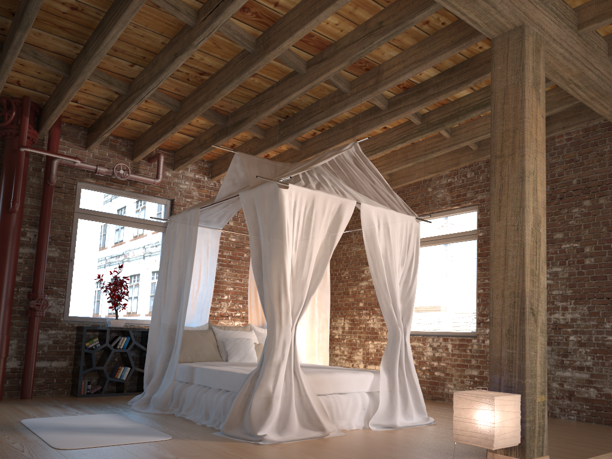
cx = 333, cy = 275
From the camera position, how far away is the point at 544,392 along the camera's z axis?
144 inches

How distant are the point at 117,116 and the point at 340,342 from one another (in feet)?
16.1

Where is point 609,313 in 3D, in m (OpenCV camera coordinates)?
(2.97, 0.41, 5.65)

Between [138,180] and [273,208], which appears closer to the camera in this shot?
[273,208]

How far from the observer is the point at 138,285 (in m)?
7.19

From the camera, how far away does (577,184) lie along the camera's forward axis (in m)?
6.07

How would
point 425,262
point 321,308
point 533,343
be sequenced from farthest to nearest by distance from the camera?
point 425,262 → point 321,308 → point 533,343

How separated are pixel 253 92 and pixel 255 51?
3.38ft

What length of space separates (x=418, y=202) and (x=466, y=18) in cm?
421

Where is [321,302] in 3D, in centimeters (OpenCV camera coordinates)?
(-14, 34, 668)

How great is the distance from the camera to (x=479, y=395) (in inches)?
132

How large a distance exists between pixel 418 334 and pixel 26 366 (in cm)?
505

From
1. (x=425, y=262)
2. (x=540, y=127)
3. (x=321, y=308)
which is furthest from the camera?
(x=425, y=262)

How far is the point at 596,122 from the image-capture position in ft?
19.6

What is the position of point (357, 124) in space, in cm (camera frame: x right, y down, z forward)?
(29, -182, 635)

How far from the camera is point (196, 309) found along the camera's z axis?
6184mm

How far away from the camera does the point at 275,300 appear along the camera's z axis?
4.34 metres

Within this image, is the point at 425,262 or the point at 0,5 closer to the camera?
the point at 0,5

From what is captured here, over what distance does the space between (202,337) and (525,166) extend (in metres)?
3.91

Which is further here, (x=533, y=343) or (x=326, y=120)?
(x=326, y=120)

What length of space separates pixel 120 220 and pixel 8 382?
2.38 m

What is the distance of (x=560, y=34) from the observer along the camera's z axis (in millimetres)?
4134

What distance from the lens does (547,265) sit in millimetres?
6236
